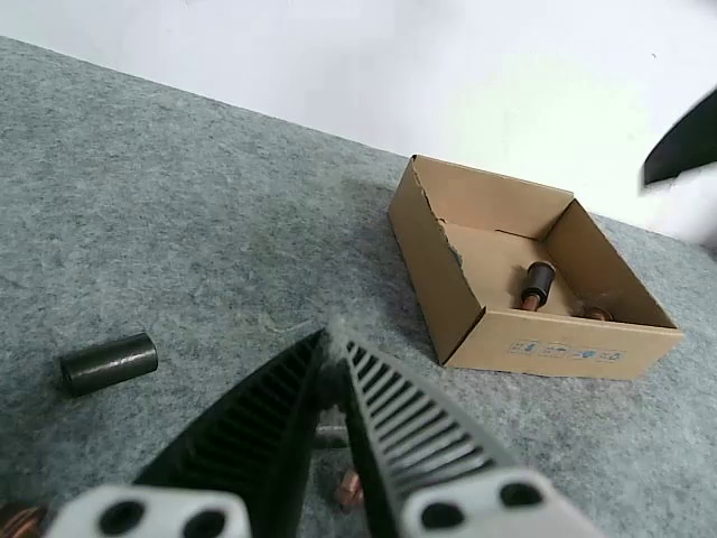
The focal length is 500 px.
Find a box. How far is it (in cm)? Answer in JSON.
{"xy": [471, 324], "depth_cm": 26.7}
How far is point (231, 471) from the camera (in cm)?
8.5
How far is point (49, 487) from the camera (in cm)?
17.7
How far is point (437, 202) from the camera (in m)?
0.395
